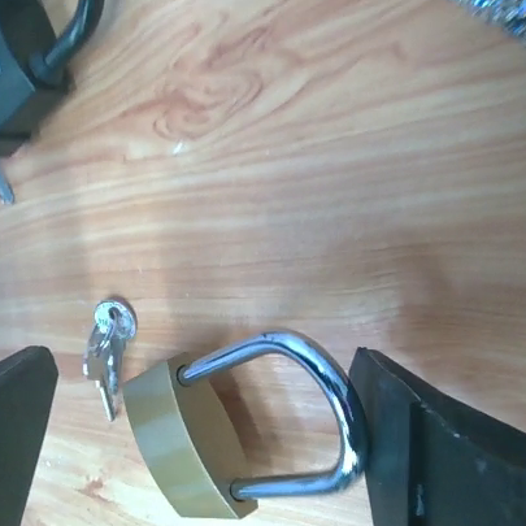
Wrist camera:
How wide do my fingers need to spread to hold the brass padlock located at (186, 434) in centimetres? Probably around 4.5 cm.
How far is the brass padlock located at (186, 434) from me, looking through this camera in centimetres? Its depth is about 17.8 cm.
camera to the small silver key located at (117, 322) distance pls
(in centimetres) The camera is 22.7 cm from the small silver key located at (117, 322).
